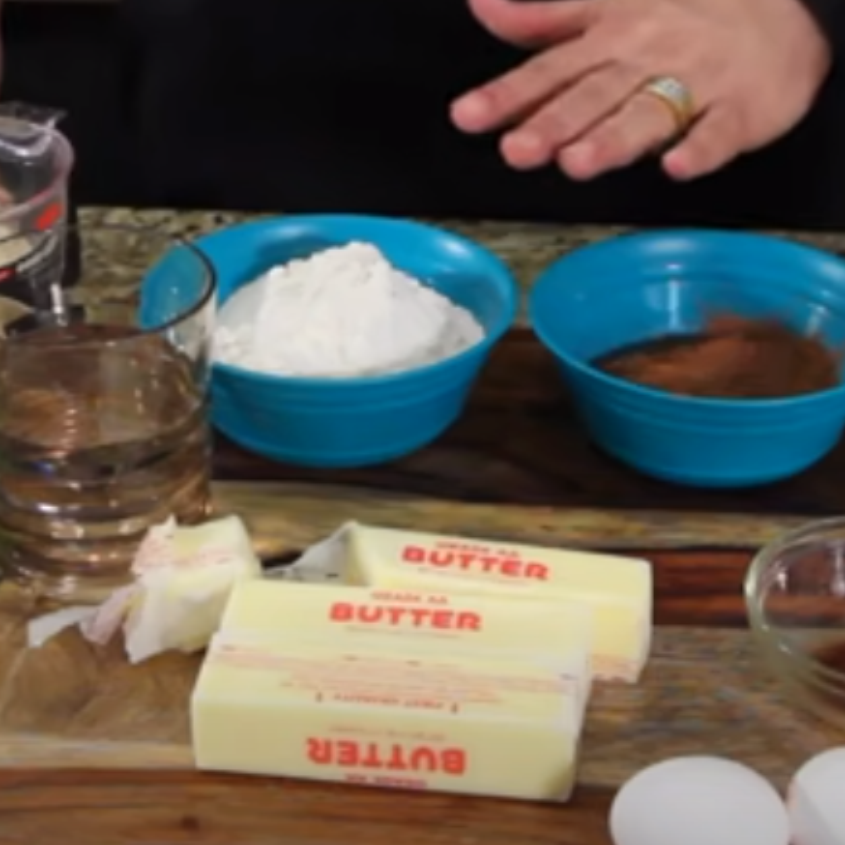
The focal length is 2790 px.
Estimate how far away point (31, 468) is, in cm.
95.1
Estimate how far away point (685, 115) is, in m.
1.086
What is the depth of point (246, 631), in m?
0.886
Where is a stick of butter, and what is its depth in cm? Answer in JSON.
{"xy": [387, 720], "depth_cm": 85.9}
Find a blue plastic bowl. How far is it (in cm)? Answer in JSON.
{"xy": [683, 304], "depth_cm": 108.6}
